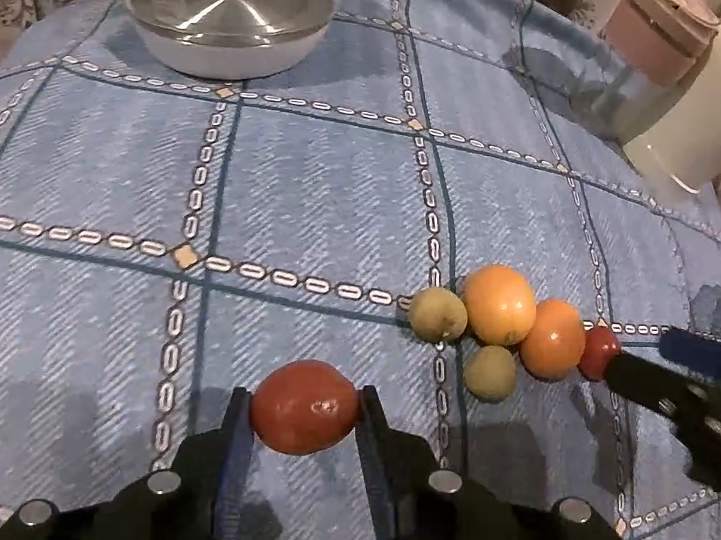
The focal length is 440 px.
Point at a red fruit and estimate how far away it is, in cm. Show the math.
Position in the image: (302, 410)
Edge pixels: (267, 445), (339, 372)
Apparent size = sqrt((339 - 267)**2 + (445 - 372)**2) = 103 px
Physical size ~ 2.8 cm
Depth = focal length * physical size / apparent size = 440 * 2.8 / 103 = 12.0 cm
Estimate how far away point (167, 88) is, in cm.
24.7
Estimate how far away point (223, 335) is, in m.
0.186
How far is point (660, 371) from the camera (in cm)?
12.8
